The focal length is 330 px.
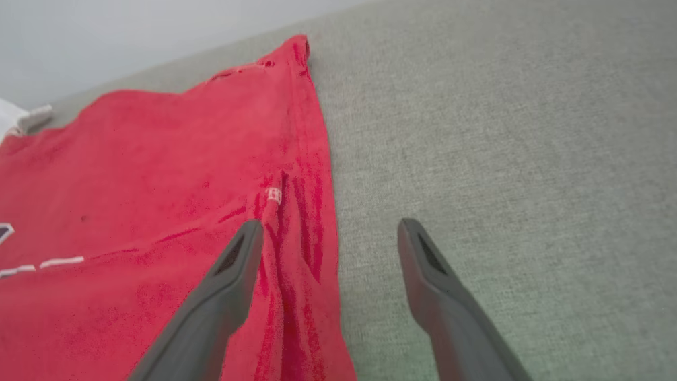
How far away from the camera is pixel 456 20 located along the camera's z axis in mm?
252

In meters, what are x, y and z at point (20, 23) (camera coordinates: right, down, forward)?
(-0.436, -0.229, 0.409)

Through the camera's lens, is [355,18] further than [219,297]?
Yes

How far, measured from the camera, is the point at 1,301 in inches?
7.07

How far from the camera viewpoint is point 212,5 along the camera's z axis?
0.431 meters

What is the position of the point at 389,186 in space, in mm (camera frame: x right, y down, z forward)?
(26, -2, 177)

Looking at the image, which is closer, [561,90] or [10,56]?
[561,90]

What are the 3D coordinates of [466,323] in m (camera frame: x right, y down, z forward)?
(0.027, 0.029, 0.075)

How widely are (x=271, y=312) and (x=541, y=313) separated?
105 mm

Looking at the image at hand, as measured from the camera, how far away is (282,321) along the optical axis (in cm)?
13.6

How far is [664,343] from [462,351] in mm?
106

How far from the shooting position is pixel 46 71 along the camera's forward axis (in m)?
0.466

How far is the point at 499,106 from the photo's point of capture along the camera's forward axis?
193mm

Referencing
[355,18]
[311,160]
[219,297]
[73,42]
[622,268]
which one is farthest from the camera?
[73,42]

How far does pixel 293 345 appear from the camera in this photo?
0.134m

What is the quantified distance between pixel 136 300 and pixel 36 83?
537mm

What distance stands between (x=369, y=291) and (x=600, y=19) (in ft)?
0.786

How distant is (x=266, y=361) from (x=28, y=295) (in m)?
0.156

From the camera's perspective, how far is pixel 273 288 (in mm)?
139

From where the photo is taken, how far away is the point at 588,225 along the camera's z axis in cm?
14.7

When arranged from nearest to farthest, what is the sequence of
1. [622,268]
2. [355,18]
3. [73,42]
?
[622,268] < [355,18] < [73,42]

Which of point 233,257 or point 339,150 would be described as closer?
point 233,257

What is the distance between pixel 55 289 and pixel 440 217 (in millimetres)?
209
